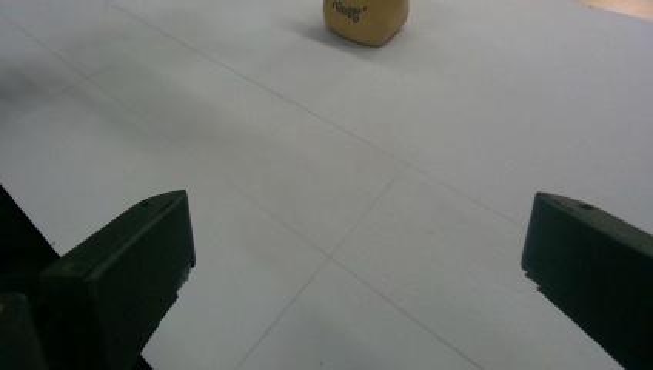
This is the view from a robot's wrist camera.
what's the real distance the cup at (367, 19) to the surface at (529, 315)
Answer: 26.6 cm
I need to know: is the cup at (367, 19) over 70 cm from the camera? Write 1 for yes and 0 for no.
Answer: 0
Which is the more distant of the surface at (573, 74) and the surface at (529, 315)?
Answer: The surface at (573, 74)
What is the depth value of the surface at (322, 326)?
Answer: 19.0 cm
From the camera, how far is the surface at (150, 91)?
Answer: 31.1 cm
